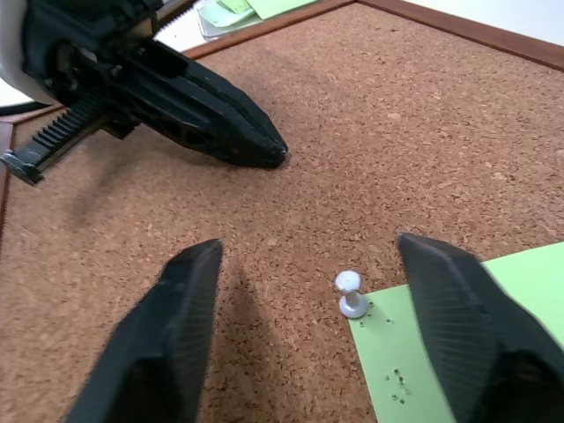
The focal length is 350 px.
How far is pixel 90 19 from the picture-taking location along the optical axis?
0.12 m

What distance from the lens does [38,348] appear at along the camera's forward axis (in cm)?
10.6

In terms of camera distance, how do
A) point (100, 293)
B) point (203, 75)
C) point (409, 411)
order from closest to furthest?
1. point (409, 411)
2. point (100, 293)
3. point (203, 75)

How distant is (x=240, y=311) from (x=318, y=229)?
0.04 metres

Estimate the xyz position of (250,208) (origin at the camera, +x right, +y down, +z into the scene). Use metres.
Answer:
(-0.010, -0.001, 0.133)

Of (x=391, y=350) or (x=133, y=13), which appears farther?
(x=133, y=13)

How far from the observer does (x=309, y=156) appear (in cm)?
14.9

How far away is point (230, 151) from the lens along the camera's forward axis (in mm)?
143

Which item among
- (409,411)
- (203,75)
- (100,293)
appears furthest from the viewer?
(203,75)

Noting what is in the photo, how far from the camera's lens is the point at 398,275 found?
0.343ft

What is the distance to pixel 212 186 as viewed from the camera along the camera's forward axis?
0.14m

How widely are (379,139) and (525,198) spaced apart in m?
0.06

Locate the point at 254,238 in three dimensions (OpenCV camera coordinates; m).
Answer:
(-0.008, 0.009, 0.123)

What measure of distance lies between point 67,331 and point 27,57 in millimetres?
105

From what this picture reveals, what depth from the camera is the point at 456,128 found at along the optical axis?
0.15m

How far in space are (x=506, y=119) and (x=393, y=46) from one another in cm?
9.1

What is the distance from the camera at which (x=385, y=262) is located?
0.11m

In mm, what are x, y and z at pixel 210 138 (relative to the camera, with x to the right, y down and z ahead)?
(-27, -29, 139)

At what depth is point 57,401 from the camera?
0.309 feet

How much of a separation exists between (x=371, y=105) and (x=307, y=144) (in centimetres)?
4.2

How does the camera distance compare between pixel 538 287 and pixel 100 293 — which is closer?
pixel 538 287

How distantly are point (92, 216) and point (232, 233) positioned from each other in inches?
2.54

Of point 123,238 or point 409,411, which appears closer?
point 409,411
